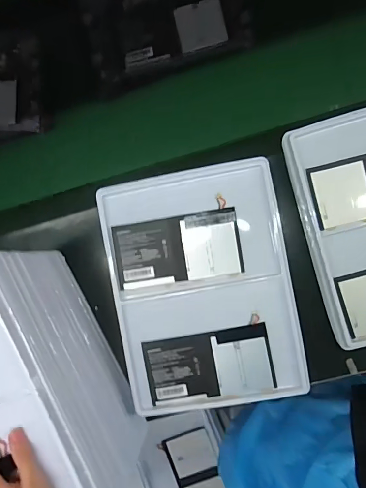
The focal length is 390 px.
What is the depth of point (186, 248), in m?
0.541
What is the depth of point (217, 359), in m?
0.539
